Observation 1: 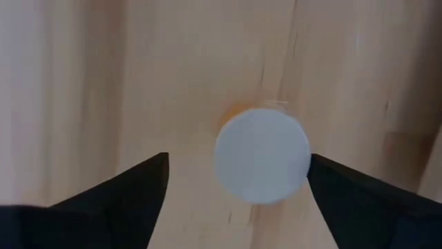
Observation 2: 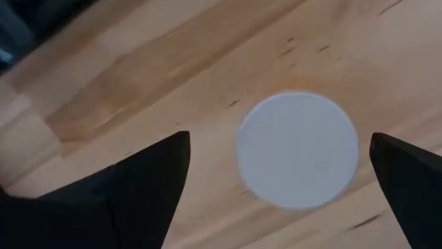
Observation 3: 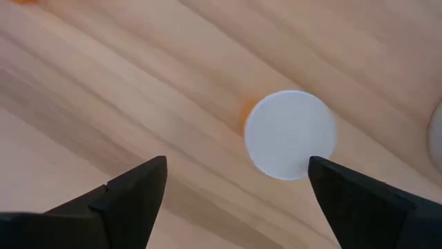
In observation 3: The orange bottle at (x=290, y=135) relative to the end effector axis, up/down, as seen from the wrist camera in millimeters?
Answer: 11 millimetres up
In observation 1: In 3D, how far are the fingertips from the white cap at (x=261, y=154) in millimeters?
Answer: 14 millimetres
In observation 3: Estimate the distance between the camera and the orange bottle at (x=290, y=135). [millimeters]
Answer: 115 millimetres
